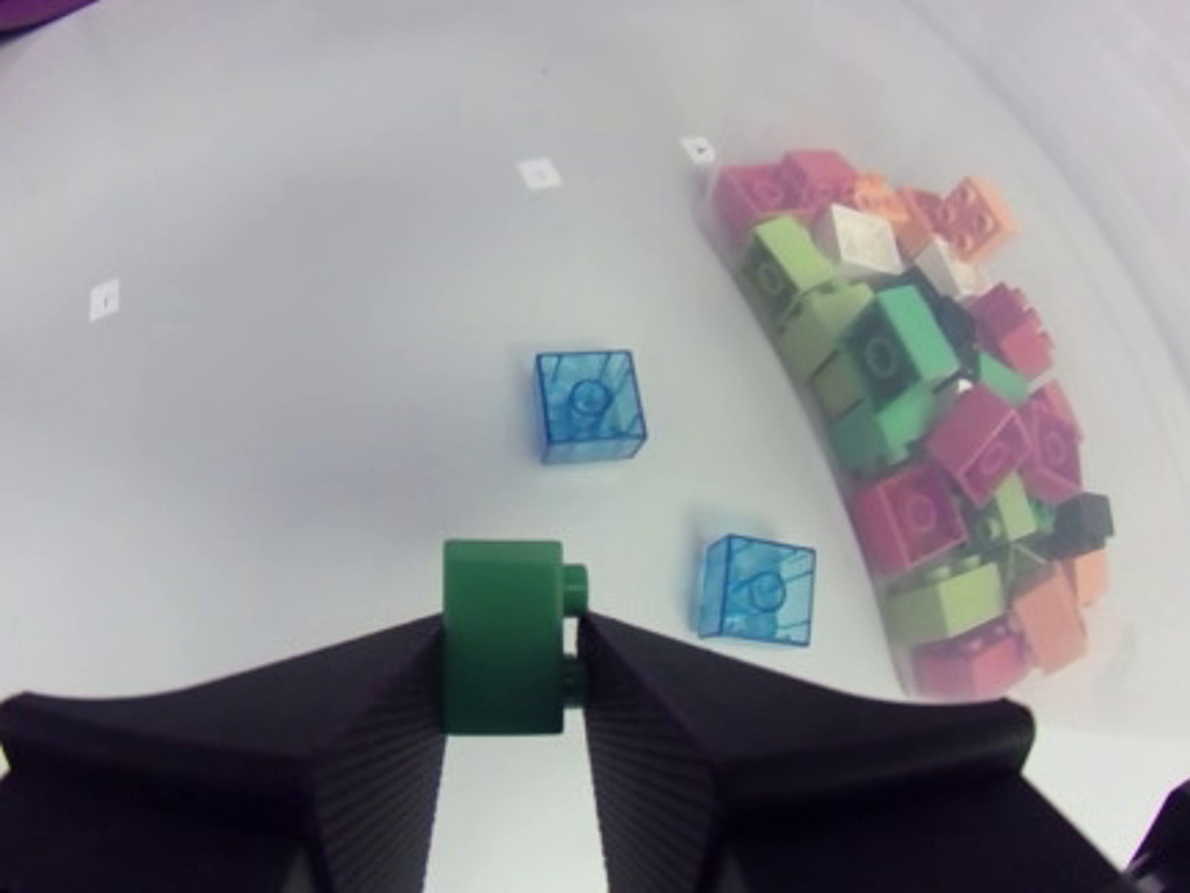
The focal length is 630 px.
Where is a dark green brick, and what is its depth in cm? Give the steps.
Position in the image: (498, 638)
Opposite edges: (513, 539), (513, 735)
Span in pixels = 735 - 539 = 196 px
Actual span ≈ 3.3 cm
Distance from the camera = focal length · actual span / span in pixels = 630 · 3.3 / 196 = 10.6 cm
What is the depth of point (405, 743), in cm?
7.1
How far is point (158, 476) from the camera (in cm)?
19.6
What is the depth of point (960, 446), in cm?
14.0
